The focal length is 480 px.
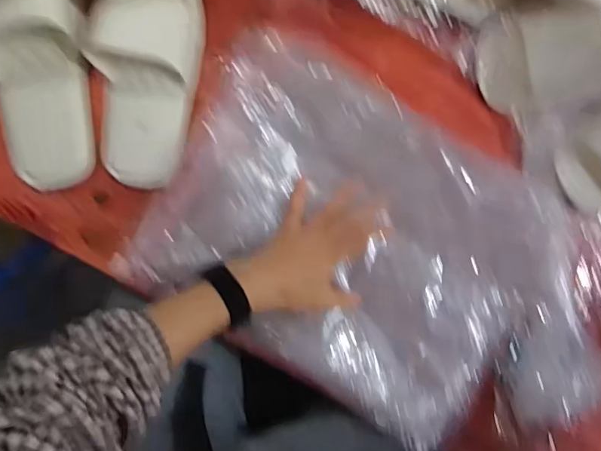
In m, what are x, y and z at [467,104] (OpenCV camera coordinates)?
(0.186, -0.134, 0.522)

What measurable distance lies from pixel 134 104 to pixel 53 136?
0.10 metres

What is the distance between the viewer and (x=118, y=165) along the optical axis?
1.780 feet

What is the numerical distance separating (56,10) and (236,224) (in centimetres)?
28.6

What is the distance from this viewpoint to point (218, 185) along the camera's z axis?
0.52 meters

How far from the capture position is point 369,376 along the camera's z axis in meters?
0.51

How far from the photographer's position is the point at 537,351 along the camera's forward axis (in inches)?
19.08

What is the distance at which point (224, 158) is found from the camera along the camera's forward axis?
1.675 feet

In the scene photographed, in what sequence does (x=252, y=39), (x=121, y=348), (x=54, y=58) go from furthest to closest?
1. (x=54, y=58)
2. (x=252, y=39)
3. (x=121, y=348)

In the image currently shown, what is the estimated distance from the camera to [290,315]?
0.53 metres

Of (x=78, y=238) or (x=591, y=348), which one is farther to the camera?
(x=78, y=238)

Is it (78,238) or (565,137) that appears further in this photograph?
(78,238)

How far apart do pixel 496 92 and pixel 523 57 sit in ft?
0.14

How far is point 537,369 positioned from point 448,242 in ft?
0.52

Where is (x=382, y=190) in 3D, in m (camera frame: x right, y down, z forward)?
(0.088, -0.037, 0.505)

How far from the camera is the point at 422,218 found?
50.2 centimetres

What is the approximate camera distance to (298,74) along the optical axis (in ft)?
1.60

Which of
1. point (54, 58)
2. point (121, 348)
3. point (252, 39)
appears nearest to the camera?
point (121, 348)

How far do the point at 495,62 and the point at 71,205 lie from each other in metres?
0.48

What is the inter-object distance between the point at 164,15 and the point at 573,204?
19.04 inches

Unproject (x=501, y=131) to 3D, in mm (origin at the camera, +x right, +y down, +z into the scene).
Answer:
(221, -103, 513)

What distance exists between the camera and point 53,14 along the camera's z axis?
51.7 cm
